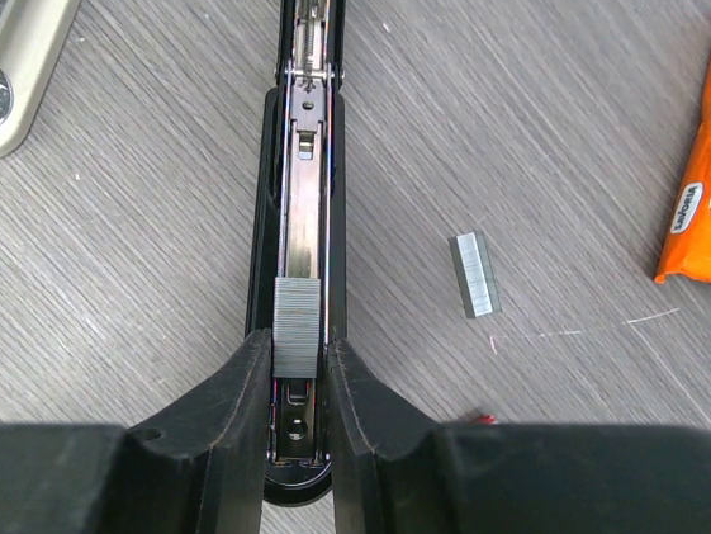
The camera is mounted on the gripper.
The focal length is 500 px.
(1) The silver staple strip at (x=295, y=325) length? Roughly is fine.
Solution: 3 cm
(2) Could you estimate how far the silver staple strip at (x=295, y=325) is from the camera? Roughly is fine.
Solution: 14 cm
(3) What's the distance between the silver staple strip at (x=295, y=325) and the orange packet at (x=687, y=249)? Roughly is fine.
Solution: 18 cm
(4) i wonder if the silver staple strip at (x=295, y=325) is wider than 2.7 cm
Solution: No
